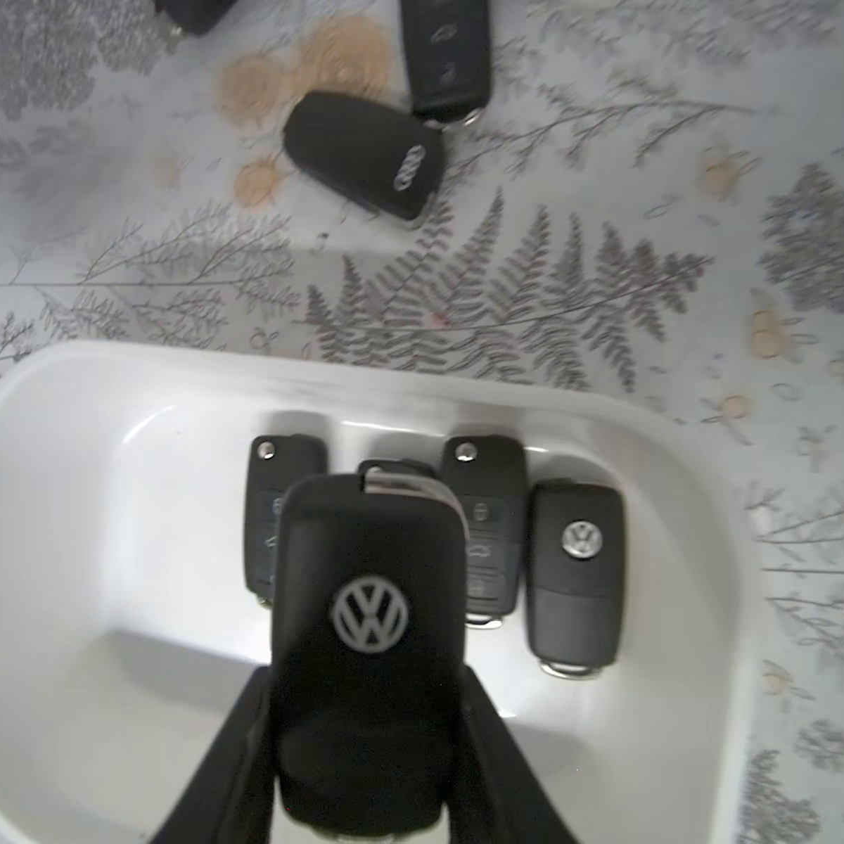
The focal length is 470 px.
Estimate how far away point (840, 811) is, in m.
0.174
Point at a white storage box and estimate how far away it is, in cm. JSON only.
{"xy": [36, 584], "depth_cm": 19.3}
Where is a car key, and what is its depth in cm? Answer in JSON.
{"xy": [369, 620], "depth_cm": 7.8}
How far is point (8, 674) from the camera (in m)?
0.181
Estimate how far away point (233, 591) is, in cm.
21.3
